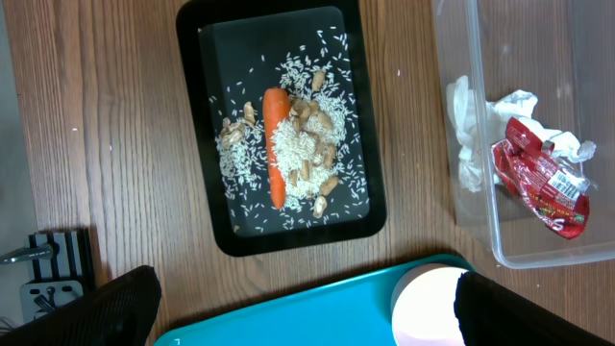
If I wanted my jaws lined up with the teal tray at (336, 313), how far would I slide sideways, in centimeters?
right by 3.5 centimeters
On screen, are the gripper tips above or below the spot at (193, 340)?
above
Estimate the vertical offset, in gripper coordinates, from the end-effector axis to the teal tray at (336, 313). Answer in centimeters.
down by 25.3 centimeters
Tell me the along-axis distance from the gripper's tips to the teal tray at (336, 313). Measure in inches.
7.8 inches
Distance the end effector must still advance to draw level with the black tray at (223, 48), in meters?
0.308 meters
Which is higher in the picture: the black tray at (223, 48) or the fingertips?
the black tray at (223, 48)
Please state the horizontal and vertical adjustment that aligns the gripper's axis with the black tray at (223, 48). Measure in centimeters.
left by 9.7 centimeters; up by 4.5 centimeters
